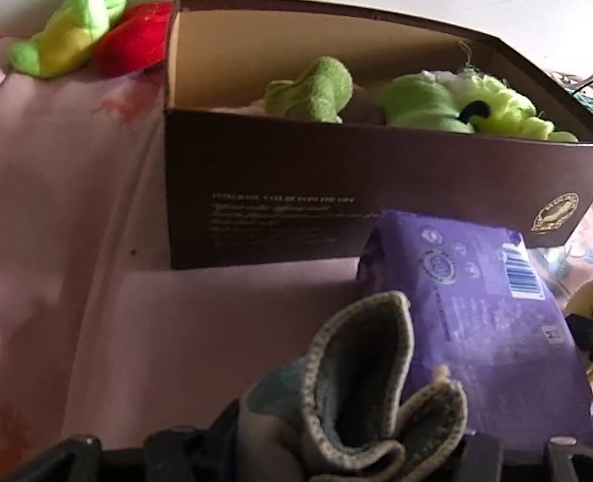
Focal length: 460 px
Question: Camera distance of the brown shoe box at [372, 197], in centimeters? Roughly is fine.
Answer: About 25 cm

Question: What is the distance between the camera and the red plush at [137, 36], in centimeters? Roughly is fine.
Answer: About 45 cm

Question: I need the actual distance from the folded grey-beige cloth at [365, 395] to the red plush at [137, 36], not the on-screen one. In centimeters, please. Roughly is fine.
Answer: About 47 cm

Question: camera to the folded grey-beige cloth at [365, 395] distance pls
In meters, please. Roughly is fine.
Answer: About 0.11 m

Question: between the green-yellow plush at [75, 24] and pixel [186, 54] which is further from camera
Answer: The green-yellow plush at [75, 24]

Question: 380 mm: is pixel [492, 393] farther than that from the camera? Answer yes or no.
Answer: No

